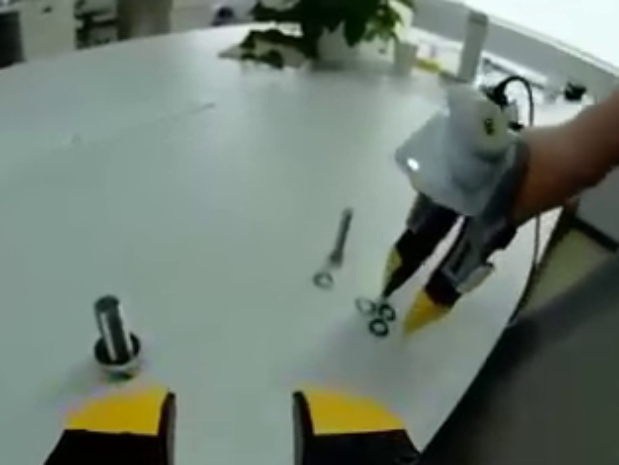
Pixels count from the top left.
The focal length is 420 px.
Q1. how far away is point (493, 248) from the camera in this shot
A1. around 294 mm

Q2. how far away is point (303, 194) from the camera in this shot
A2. around 512 mm

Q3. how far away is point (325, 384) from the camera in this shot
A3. around 308 mm

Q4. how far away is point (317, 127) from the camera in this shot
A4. around 687 mm

